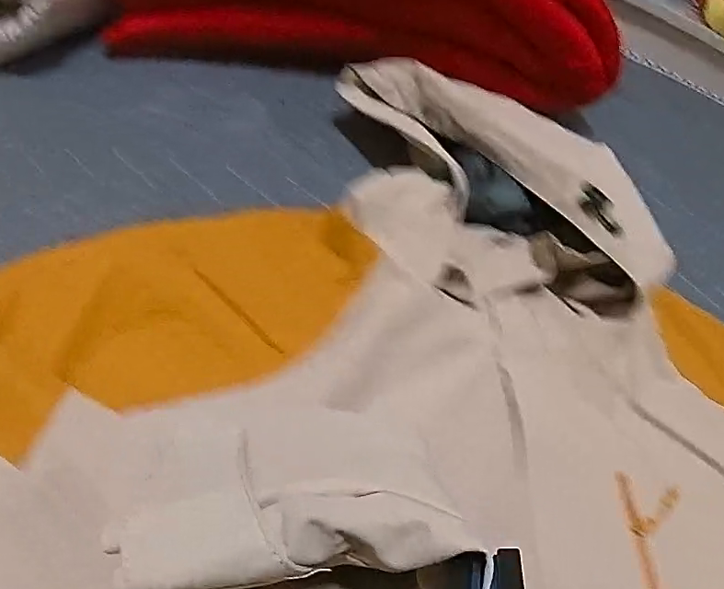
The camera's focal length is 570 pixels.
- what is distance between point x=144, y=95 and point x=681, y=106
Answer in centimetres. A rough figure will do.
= 87
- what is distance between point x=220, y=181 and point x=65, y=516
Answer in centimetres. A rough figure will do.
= 29
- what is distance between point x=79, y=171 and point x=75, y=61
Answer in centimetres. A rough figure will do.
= 24
